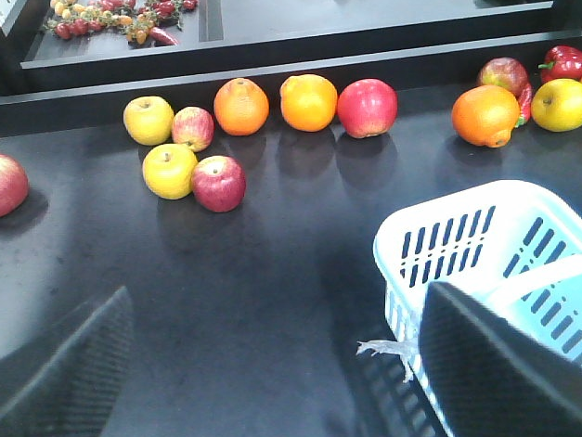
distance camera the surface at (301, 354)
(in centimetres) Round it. 53 cm from the camera.
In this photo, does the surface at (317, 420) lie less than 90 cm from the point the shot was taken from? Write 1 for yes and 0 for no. 1
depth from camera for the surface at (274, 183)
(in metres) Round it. Maybe 0.70 m.
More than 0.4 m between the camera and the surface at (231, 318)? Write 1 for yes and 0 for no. 1
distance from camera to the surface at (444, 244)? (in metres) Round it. Its depth is about 0.55 m.
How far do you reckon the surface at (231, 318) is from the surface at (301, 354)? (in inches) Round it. Around 4 in, point to point.
